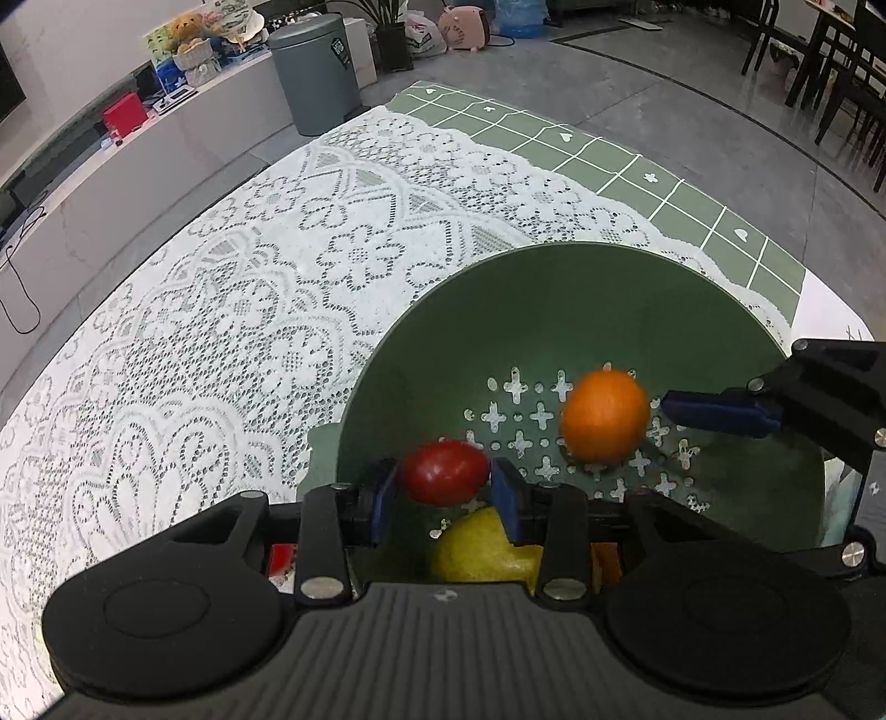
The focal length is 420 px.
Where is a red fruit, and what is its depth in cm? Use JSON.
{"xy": [444, 471], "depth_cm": 14.4}
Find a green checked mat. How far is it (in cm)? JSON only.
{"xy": [609, 161], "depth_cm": 33.5}
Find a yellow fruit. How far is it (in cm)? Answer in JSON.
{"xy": [478, 548], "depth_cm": 13.8}
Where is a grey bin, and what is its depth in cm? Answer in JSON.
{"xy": [318, 72], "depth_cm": 98.7}
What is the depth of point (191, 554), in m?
0.060
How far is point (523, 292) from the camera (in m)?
0.189
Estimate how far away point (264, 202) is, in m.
0.347
